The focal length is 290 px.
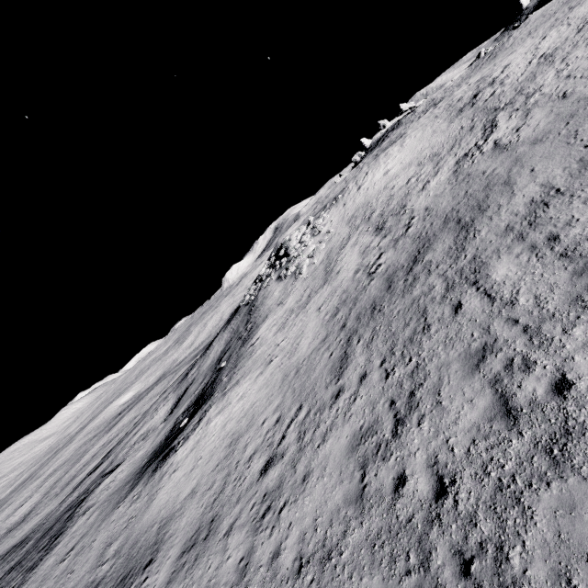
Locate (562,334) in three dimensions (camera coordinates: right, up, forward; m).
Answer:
(6.34, -0.97, 6.94)

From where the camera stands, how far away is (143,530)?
13.8 metres

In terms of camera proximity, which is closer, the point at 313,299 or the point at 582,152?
the point at 582,152

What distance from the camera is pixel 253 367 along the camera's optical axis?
19531 millimetres

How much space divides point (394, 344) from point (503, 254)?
4900 mm

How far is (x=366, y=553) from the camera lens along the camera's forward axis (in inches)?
254

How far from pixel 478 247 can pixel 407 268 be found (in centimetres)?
328

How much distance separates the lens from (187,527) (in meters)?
11.8

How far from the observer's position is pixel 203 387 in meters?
26.5

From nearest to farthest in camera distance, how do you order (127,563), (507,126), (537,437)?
(537,437), (127,563), (507,126)

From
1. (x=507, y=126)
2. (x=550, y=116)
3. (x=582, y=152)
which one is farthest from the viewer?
(x=507, y=126)

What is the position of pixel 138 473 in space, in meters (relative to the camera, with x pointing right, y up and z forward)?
(-10.83, -12.50, 20.45)

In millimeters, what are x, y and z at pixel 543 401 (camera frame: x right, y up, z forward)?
(5283, -2267, 6227)

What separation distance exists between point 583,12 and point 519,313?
28.5m

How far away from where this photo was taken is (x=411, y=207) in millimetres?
19000

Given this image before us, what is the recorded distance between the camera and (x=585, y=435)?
5.35 meters

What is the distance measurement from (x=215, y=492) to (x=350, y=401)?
7.13 metres

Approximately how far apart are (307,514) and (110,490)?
22058mm

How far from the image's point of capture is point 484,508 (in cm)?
557

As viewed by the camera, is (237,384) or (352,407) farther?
(237,384)

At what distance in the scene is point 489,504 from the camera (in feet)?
18.3

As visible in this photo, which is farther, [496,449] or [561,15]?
[561,15]

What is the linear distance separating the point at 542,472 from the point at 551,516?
0.73 metres
